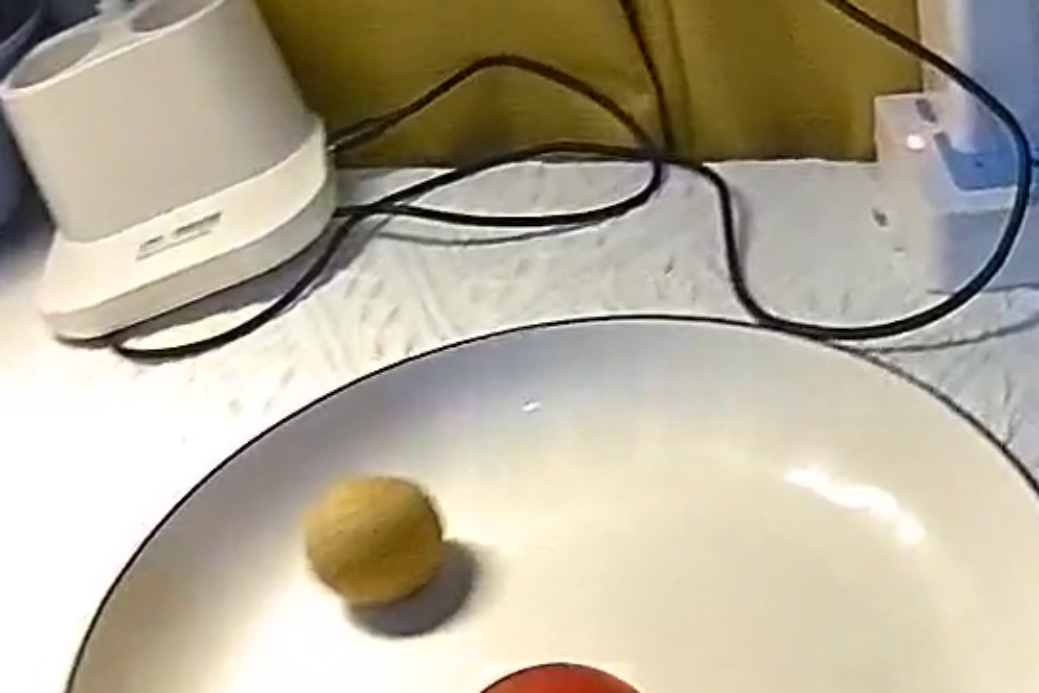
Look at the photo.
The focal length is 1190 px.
At which pixel can you see a small tan round fruit, and how far away, in cm?
(377, 538), 22.7 cm
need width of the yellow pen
I don't see a yellow pen.
